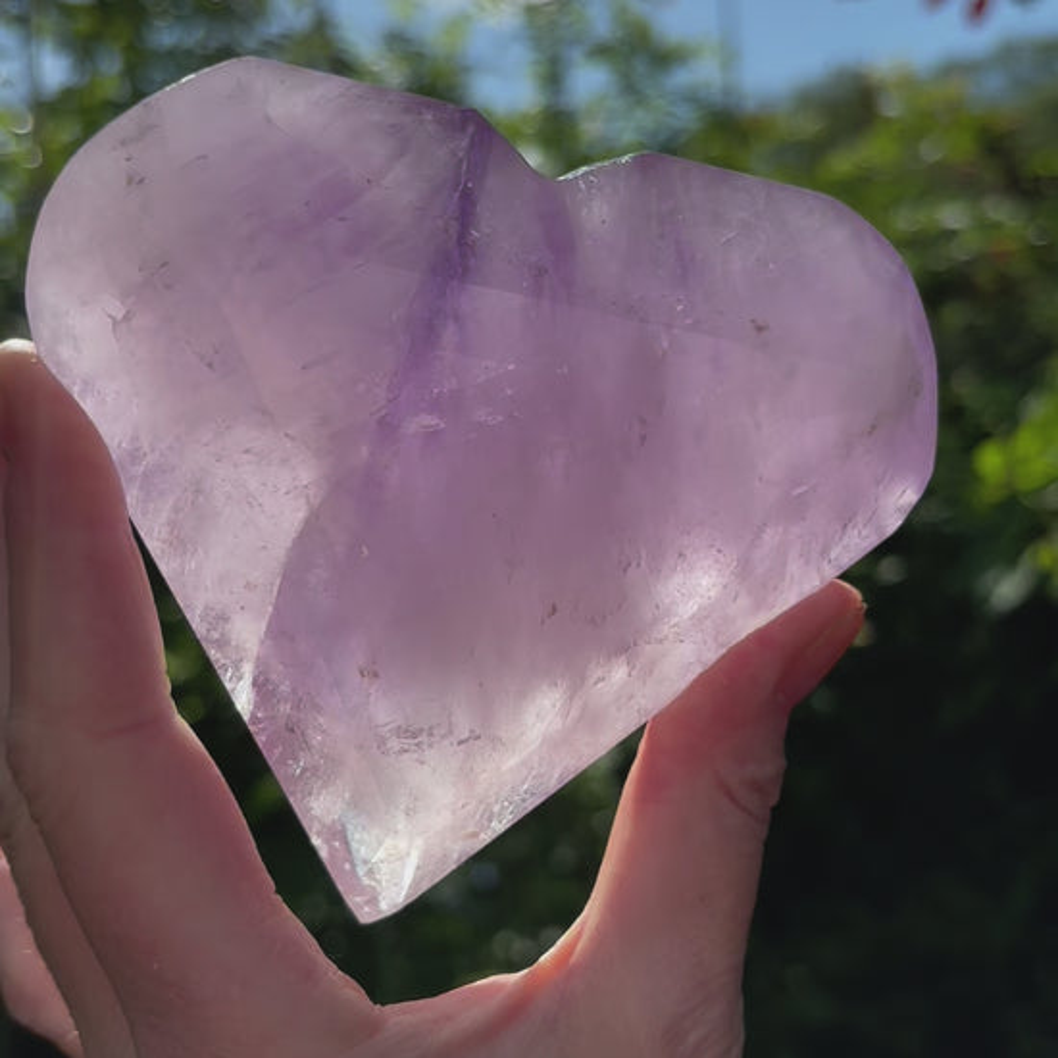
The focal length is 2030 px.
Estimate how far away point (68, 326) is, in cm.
26.4
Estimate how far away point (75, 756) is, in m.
0.260
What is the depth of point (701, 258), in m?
0.260
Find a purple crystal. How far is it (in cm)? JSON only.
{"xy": [468, 429], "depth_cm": 25.5}
